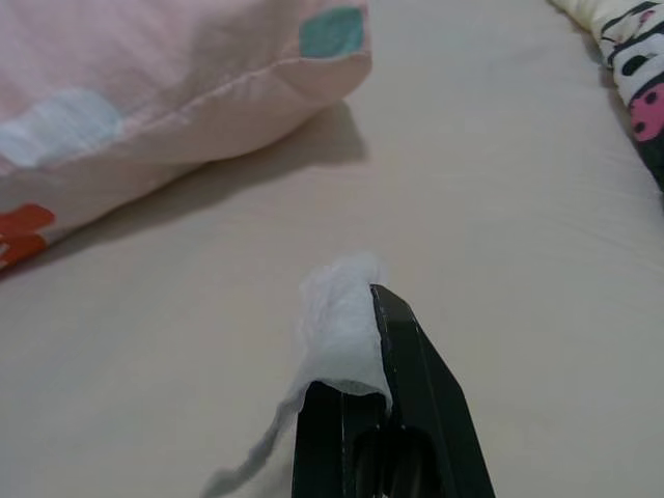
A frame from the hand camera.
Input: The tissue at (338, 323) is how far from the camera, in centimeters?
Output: 8.1 cm
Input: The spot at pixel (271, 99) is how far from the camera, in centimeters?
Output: 22.9 cm
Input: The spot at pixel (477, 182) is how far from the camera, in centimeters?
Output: 28.1 cm
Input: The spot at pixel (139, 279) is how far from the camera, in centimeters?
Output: 24.1 cm
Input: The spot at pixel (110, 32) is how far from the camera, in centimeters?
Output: 19.5 cm
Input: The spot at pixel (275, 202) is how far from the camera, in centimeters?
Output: 28.2 cm
